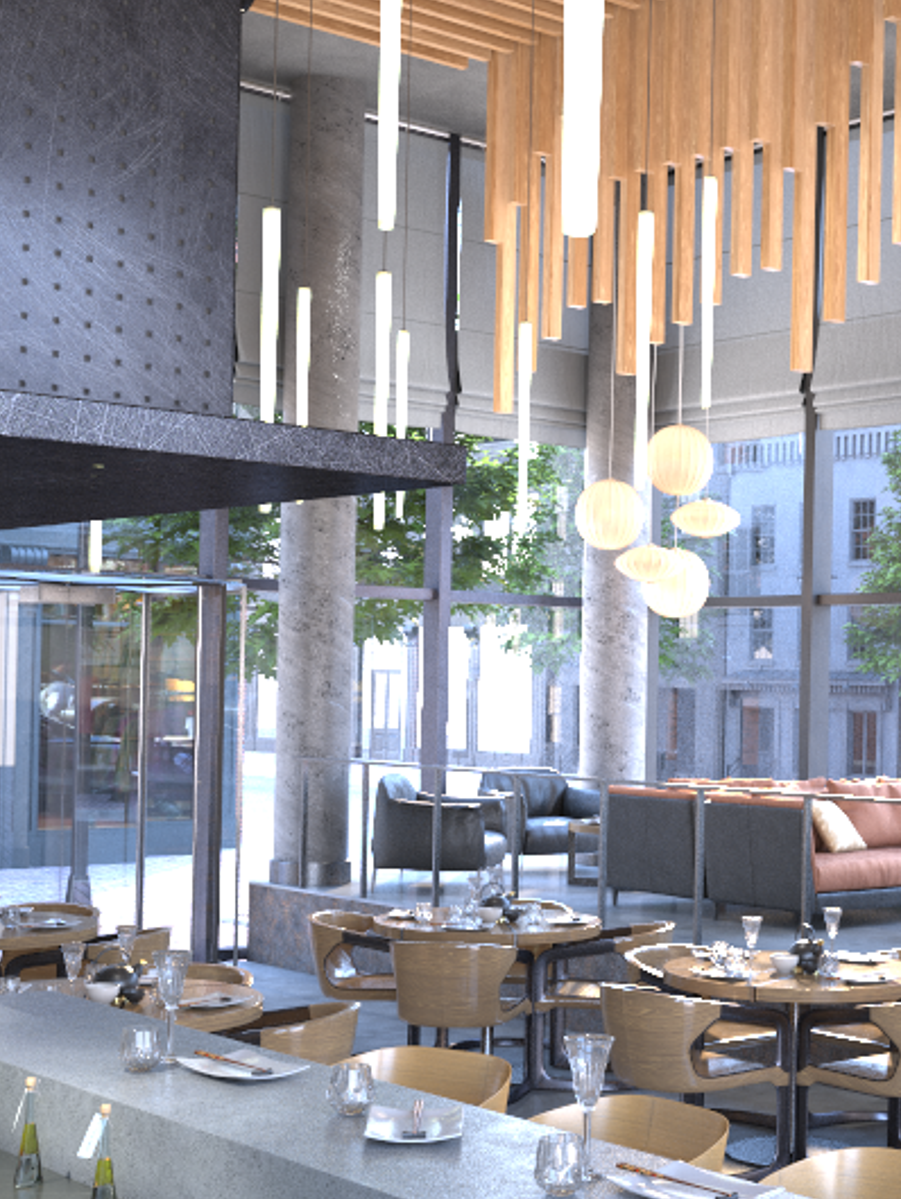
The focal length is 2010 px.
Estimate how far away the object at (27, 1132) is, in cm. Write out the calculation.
Edge pixels: (28, 1076), (27, 1188)
Actual span ≈ 21.3 cm
Span in pixels = √((28 - 27)² + (1188 - 1076)²) = 112 px
Depth = focal length × actual span / span in pixels = 2010 × 21.3 / 112 = 382.3 cm
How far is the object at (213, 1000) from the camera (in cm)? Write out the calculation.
Edge pixels: (179, 1002), (257, 997)
Actual span ≈ 27.3 cm
Span in pixels = √((257 - 179)² + (1002 - 997)²) = 78 px
Depth = focal length × actual span / span in pixels = 2010 × 27.3 / 78 = 703.5 cm
